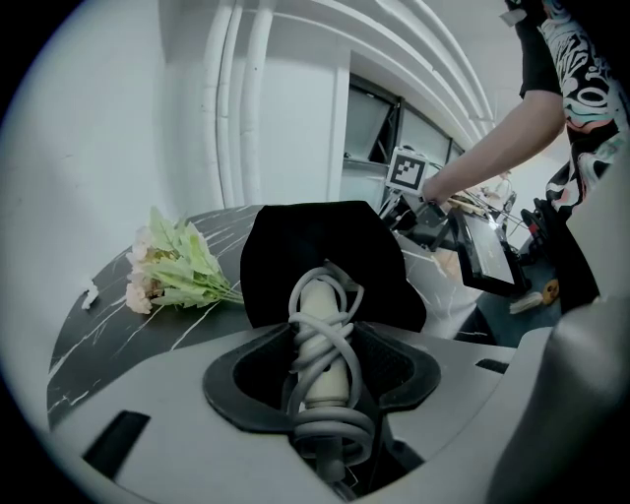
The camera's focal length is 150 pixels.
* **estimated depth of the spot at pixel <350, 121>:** 1249mm.
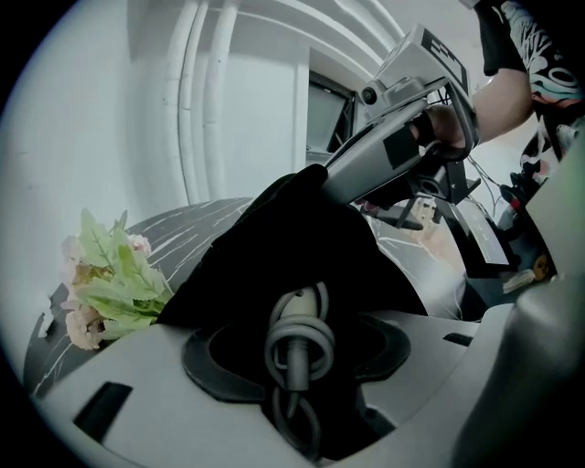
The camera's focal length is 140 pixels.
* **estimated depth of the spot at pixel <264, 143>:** 764mm.
